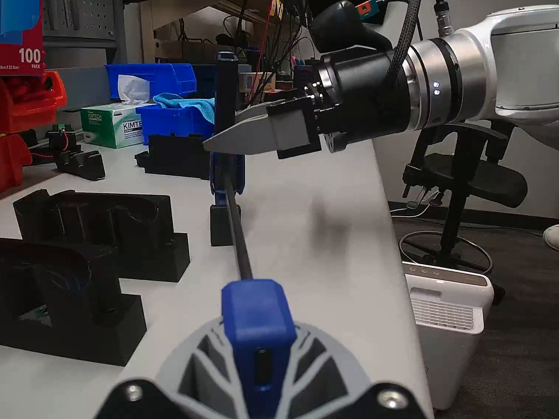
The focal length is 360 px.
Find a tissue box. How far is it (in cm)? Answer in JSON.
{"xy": [113, 124], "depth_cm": 67.3}
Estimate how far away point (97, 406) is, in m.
0.17
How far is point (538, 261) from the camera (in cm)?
199.1
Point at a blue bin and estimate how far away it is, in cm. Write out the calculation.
Position in the image: (182, 122)
Opposite edges: (142, 123), (205, 119)
Span in the image = sqrt((205 - 142)**2 + (123 - 119)**2) = 63 px
Physical span ~ 12.7 cm
Distance = focal length * physical span / span in the image = 360 * 12.7 / 63 = 72.6 cm
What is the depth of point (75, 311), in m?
0.18
